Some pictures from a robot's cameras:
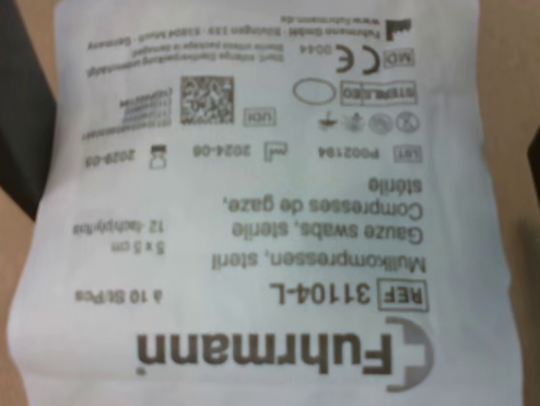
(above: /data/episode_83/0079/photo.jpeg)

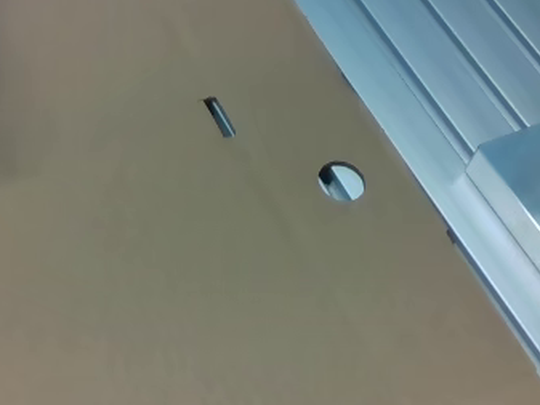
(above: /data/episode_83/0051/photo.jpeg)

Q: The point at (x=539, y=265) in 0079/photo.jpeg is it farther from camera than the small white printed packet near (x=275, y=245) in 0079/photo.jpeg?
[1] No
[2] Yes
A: 2
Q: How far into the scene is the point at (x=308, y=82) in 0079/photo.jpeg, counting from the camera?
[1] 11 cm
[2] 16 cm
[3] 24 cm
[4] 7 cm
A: 1
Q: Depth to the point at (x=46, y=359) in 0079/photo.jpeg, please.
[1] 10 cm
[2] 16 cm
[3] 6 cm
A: 1
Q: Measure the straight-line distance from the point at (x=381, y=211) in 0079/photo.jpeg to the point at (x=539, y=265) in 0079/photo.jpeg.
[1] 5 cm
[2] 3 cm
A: 1
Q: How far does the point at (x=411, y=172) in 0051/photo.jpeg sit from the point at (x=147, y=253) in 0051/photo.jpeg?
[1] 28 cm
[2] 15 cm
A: 2
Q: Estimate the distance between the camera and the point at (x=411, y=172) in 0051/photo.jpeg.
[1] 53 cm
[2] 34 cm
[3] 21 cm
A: 1
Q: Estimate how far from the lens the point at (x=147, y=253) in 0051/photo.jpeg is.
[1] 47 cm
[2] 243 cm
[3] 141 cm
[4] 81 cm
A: 1
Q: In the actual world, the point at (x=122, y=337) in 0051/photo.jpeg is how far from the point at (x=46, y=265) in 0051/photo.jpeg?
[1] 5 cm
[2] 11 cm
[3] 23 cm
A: 1
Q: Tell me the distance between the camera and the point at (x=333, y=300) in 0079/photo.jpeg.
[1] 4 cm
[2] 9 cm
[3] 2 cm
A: 2
